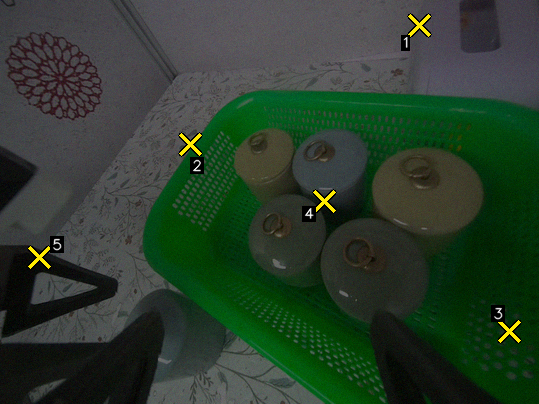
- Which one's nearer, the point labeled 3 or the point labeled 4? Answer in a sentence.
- In the comparison between the point labeled 3 and the point labeled 4, the closer to the camera is the point labeled 3.
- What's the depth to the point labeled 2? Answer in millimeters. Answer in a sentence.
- From the look of it, the point labeled 2 is 508 mm from the camera.
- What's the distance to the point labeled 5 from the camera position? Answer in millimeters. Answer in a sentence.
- From where the picture was taken, the point labeled 5 is about 175 mm away.
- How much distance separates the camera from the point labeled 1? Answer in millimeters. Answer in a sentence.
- Relative to the camera, the point labeled 1 sits at a depth of 298 mm.
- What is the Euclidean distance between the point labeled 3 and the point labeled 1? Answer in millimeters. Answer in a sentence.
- Between the point labeled 3 and the point labeled 1, the distance is 334 mm.
